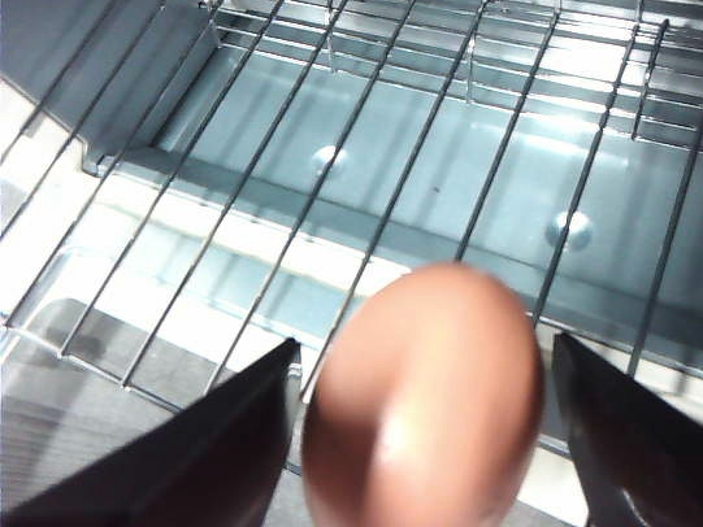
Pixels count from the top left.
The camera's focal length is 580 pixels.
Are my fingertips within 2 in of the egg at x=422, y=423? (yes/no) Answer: Yes.
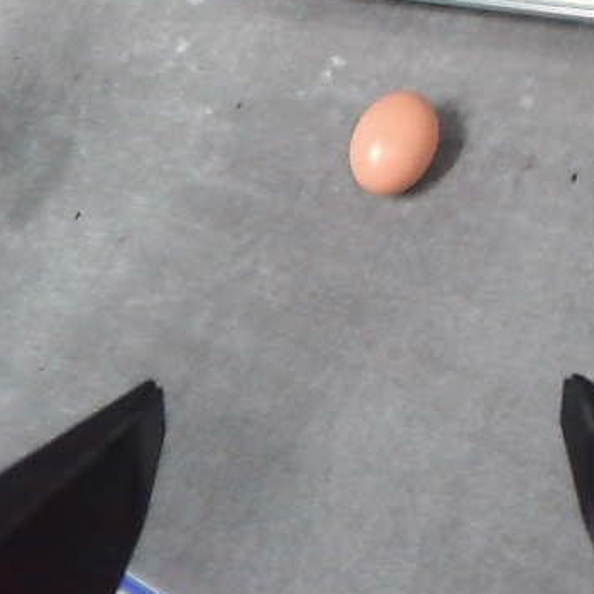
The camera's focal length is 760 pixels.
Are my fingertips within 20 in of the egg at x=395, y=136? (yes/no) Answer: Yes.
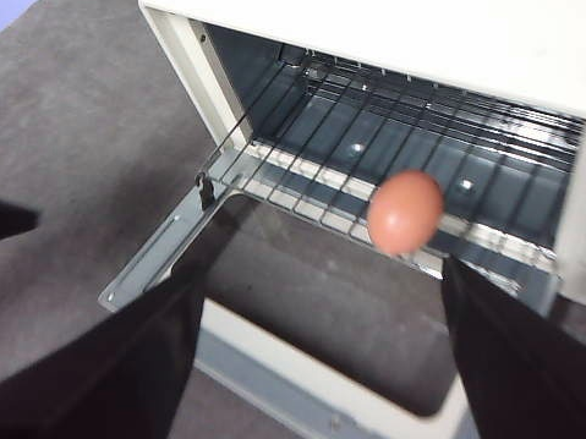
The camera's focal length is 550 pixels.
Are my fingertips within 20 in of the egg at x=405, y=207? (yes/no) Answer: Yes.
